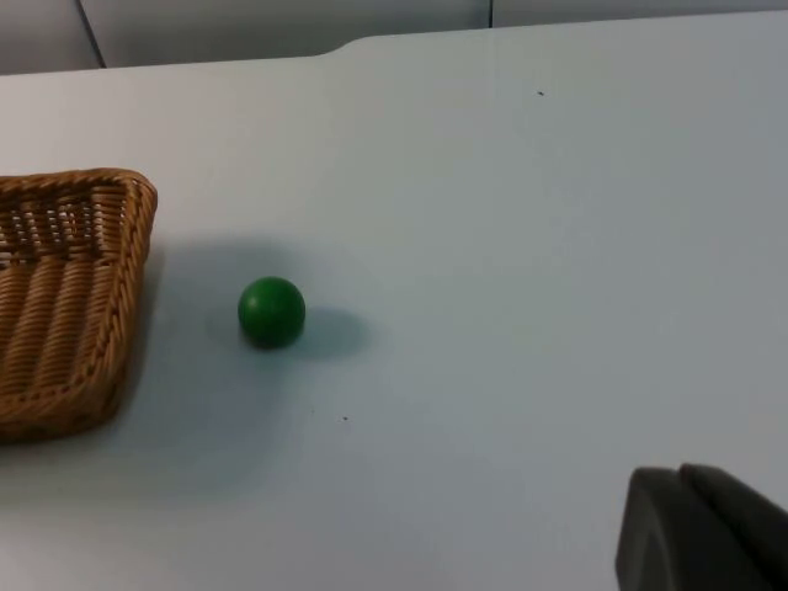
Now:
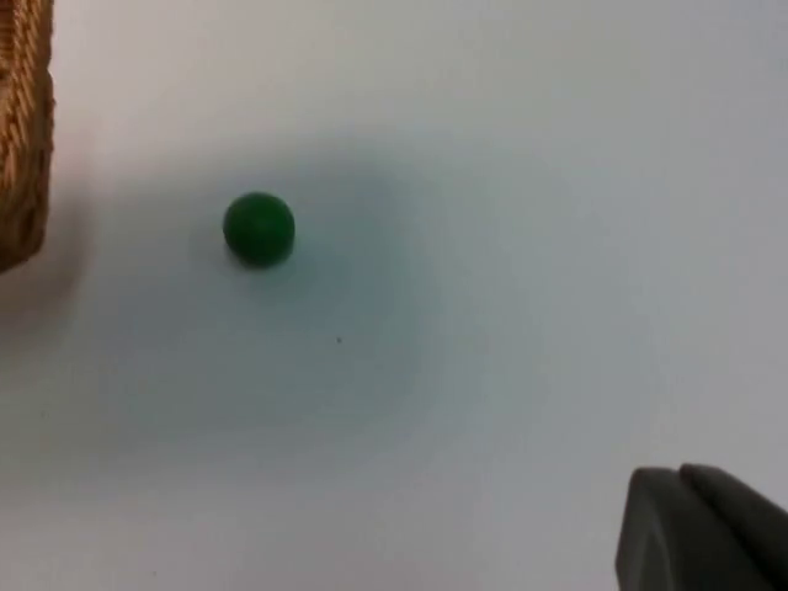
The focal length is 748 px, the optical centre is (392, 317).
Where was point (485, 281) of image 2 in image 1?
[485, 359]
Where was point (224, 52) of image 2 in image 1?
[241, 157]
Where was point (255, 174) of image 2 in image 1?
[268, 264]
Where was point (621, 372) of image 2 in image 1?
[617, 444]
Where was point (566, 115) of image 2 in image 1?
[557, 209]
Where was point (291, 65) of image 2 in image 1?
[302, 168]
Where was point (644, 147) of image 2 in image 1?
[630, 237]
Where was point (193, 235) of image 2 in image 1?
[209, 321]
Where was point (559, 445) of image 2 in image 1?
[560, 514]
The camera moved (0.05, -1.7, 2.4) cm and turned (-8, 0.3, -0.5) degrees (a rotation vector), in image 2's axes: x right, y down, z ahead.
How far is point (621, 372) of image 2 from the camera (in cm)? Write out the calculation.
Same point in image 1: (617, 444)
Lens distortion: small
With the camera's turn undone = (617, 444) rotated by (8, -0.3, 0.5) degrees = (609, 340)
Parallax in y = 340 - 372 = -32 px
Pixels from centre = 340 - 317 = 23 px
Depth = (focal length × move down - pixels from centre × move ahead) / parallax = (748 × (-1.7) - 23 × 2.4) / (-32) = (-1271.6 - 55.2) / (-32) = -1326.8 / (-32) = 41.5 cm
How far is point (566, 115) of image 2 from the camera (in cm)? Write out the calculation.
Same point in image 1: (557, 209)
Lens distortion: small
With the camera's turn undone = (557, 209) rotated by (8, -0.3, 0.5) degrees = (559, 101)
Parallax in y = 101 - 115 = -14 px
Pixels from centre = 101 - 317 = -216 px
Depth = (focal length × move down - pixels from centre × move ahead) / parallax = (748 × (-1.7) - (-216) × 2.4) / (-14) = (-1271.6 - (-518.4)) / (-14) = -753.2 / (-14) = 53.8 cm
